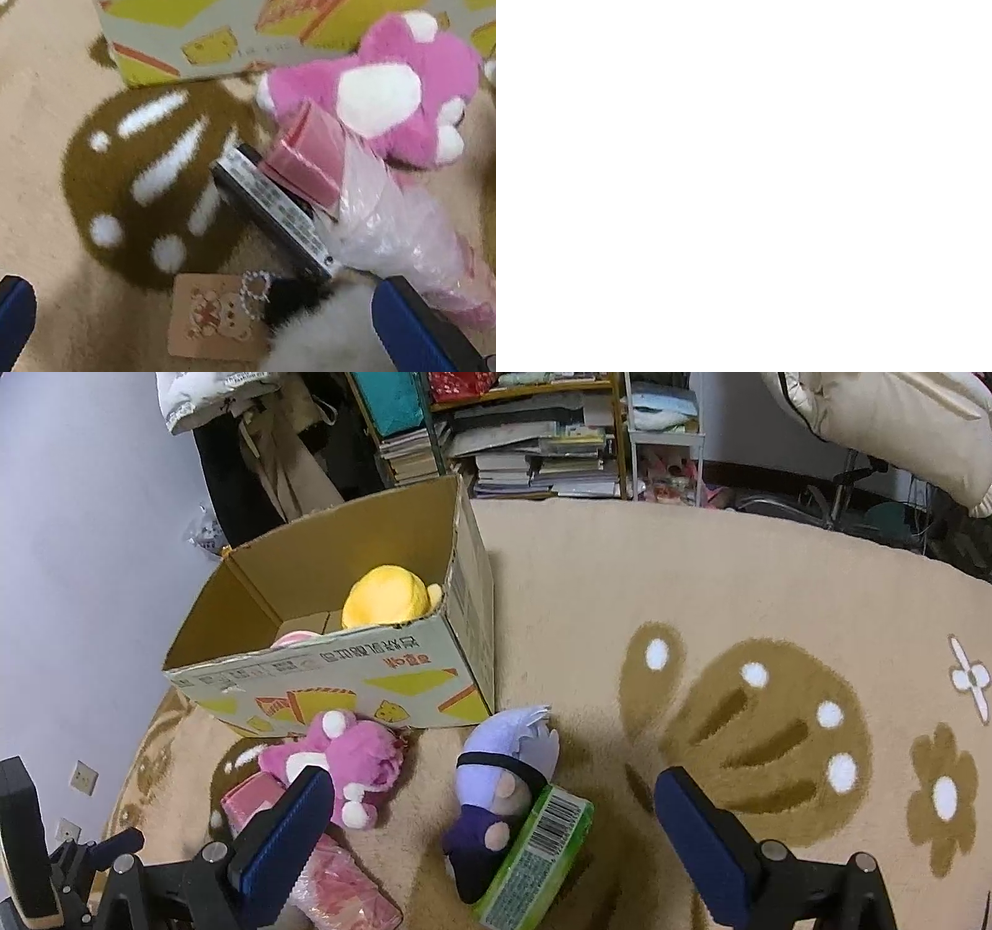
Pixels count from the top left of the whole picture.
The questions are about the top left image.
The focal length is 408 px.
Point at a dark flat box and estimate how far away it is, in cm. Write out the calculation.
Pixel: (276, 208)
Endpoints: (223, 155), (333, 275)
Span in pixels = sqrt((333 - 223)^2 + (275 - 155)^2) = 163 px
Actual span: about 6.2 cm
Distance = focal length * actual span / span in pixels = 408 * 6.2 / 163 = 15.5 cm
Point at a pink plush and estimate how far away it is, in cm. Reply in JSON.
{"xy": [388, 88], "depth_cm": 17.1}
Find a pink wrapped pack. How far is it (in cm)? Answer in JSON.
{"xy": [408, 233], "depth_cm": 13.6}
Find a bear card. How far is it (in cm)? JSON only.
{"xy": [217, 315], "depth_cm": 17.7}
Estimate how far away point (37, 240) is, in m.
0.20
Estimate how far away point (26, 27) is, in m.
0.27
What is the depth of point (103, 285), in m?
0.19
